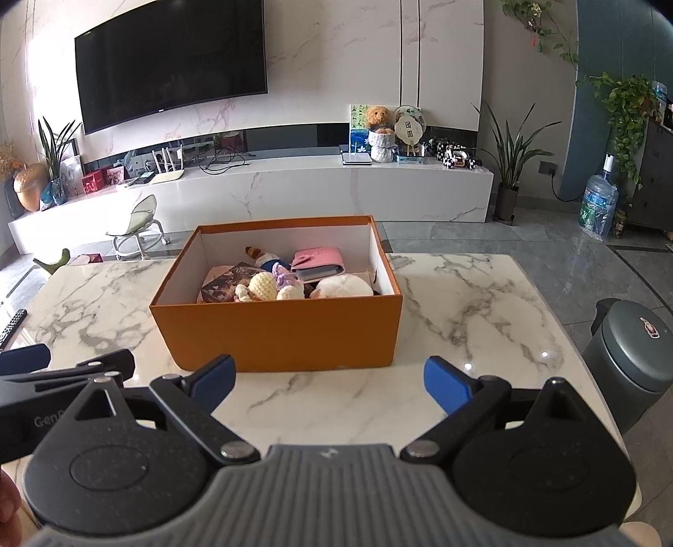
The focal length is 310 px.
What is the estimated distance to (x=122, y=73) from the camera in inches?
45.43

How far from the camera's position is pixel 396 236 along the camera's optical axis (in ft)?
4.969

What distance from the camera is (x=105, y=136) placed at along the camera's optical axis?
1.462 meters

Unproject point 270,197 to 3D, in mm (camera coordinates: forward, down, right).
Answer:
(1547, -436, -311)

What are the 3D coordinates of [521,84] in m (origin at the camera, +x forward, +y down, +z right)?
(1.373, -1.208, 1.155)

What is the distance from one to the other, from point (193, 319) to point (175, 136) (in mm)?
1686

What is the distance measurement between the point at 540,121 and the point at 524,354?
191.1cm

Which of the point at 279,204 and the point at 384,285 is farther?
the point at 279,204

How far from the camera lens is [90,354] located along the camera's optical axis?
1.320 feet

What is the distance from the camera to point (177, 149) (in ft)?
5.069

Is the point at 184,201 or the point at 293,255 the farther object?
the point at 184,201

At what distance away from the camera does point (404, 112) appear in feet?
4.848

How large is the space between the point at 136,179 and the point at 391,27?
168.2cm

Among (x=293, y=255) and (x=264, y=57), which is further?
(x=264, y=57)

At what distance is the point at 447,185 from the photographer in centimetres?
152.0

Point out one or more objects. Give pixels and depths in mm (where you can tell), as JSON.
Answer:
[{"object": "orange box", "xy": [278, 333], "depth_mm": 352}, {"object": "white plush", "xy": [343, 286], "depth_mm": 419}, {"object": "marble table", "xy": [463, 303], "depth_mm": 495}, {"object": "grey bin", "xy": [635, 349]}, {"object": "cream crocheted ball", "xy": [263, 286], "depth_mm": 367}, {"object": "pink wallet", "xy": [320, 262], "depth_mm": 454}]

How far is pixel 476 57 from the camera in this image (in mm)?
1290

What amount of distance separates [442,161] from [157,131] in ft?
5.471
